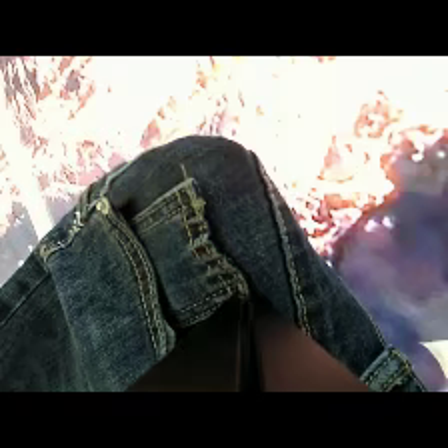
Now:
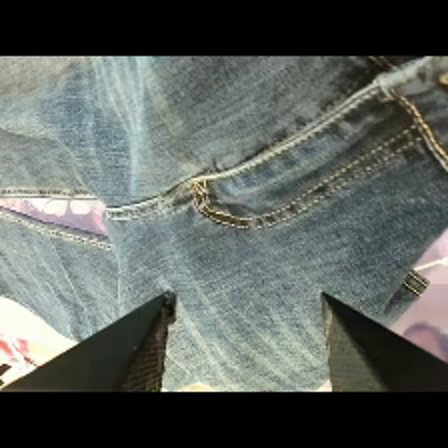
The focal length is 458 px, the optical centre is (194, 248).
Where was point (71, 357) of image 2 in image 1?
on the gripper
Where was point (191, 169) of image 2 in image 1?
out of view
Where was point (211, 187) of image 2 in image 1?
out of view
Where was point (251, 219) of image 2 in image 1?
out of view
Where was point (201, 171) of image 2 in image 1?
out of view
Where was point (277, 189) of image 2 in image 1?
out of view
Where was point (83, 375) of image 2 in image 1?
on the gripper
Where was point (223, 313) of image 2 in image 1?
out of view
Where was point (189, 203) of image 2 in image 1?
out of view
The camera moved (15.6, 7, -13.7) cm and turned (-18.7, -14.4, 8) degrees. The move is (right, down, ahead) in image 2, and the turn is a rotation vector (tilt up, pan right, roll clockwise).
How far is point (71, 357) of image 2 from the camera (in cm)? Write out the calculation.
In image 1: it moves with the camera, so can't triangulate
Depth by eye: about 11.3 cm
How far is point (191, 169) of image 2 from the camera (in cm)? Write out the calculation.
In image 1: out of view, so can't triangulate
Depth by eye: about 25.1 cm
